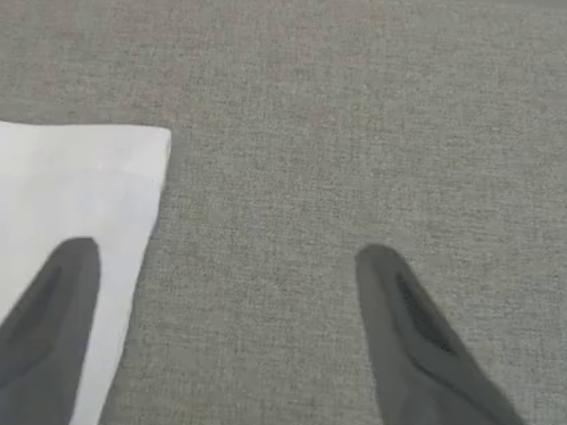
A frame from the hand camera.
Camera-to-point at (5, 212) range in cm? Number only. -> 20.6
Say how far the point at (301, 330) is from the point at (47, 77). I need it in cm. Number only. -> 12.8
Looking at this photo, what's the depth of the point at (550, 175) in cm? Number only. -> 23.3
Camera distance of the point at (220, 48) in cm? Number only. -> 24.1
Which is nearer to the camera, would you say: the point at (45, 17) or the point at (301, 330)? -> point at (301, 330)
